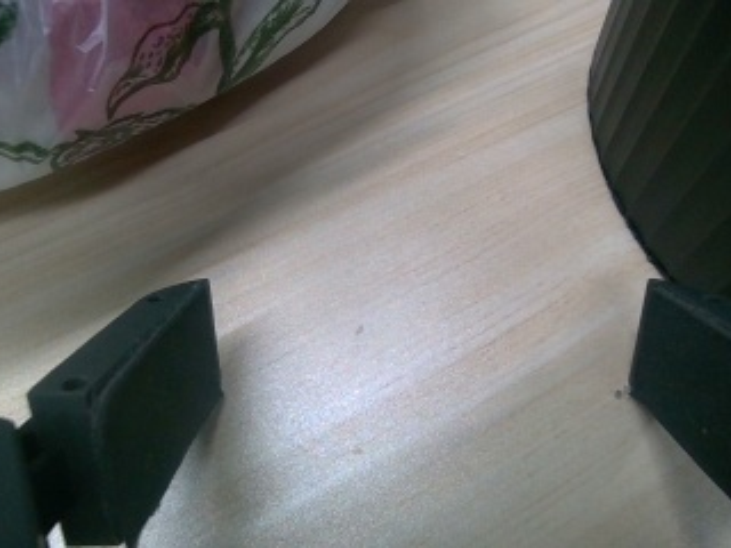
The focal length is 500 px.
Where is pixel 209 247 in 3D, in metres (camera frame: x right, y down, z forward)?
(-0.037, -0.006, 0.118)

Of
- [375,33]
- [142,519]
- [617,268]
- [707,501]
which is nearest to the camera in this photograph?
[142,519]

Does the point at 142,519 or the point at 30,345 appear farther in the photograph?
the point at 30,345

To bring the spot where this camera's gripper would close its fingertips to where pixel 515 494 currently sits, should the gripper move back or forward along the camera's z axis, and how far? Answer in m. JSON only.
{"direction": "back", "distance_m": 0.021}

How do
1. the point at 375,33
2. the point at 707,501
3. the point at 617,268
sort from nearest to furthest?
the point at 707,501
the point at 617,268
the point at 375,33

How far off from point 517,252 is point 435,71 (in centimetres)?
6.3

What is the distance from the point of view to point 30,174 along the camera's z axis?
0.09 meters

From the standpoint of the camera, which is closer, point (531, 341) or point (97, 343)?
point (97, 343)

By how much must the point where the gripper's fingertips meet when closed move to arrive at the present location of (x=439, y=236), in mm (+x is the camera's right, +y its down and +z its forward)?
(6, -17, 5)

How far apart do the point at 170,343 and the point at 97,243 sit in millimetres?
59

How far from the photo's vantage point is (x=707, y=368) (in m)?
0.07

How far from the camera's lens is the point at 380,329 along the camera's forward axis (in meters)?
0.11

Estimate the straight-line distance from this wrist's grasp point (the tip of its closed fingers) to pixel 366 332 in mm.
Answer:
14

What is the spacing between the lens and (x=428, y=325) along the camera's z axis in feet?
0.35

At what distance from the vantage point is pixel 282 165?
0.423ft

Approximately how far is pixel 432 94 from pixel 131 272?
92mm

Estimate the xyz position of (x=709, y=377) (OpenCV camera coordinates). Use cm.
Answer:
(4.9, 1.5, 7.0)

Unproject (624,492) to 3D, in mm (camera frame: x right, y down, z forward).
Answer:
(49, 41, 92)

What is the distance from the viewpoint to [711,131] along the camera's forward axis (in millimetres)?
86

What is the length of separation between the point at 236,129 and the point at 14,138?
0.06 metres

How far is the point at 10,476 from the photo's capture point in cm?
5.2

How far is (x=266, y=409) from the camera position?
100mm

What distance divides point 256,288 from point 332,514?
0.05 meters

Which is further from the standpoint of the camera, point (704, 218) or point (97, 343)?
point (704, 218)

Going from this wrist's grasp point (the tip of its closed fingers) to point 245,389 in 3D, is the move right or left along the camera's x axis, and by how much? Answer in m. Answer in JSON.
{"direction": "left", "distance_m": 0.036}

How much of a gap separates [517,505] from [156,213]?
0.10 meters

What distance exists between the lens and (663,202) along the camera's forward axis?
10.3 centimetres
